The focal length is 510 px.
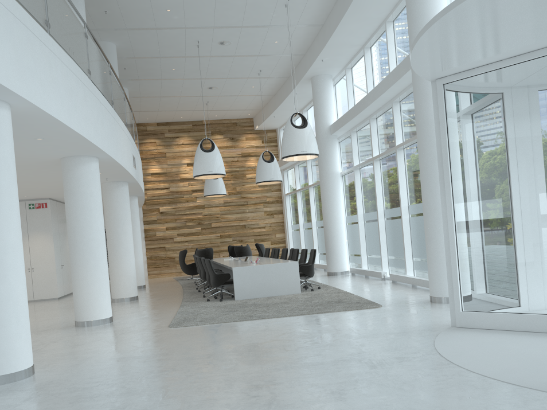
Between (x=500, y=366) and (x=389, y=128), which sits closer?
(x=500, y=366)

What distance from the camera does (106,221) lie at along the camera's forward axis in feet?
43.0

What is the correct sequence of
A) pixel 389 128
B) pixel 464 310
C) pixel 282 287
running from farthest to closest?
pixel 389 128, pixel 282 287, pixel 464 310

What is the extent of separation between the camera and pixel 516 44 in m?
5.46

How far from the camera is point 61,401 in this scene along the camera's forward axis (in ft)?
14.9

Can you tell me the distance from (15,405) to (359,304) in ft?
19.1

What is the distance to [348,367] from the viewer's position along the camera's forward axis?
4851 millimetres

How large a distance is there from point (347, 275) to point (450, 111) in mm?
9316

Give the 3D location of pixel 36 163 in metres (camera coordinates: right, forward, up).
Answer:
(-4.49, 9.72, 0.78)

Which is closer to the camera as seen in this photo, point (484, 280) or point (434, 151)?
point (484, 280)

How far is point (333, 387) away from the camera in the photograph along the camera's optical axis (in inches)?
167

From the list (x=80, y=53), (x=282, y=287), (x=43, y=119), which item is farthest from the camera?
(x=282, y=287)

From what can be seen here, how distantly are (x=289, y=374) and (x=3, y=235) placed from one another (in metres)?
3.44

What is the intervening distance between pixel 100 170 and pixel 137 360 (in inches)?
243

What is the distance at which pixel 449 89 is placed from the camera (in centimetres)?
641

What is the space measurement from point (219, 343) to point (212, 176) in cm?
769

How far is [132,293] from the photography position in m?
13.0

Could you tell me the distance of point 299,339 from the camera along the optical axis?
6.41 m

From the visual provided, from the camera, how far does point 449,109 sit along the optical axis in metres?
6.40

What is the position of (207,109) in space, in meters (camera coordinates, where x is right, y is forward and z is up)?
(-2.65, 20.84, 3.84)

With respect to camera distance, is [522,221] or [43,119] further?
[43,119]

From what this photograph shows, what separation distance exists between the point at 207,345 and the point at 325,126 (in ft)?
34.2

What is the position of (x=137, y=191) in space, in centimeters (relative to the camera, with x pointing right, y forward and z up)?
(-418, 1576, 42)
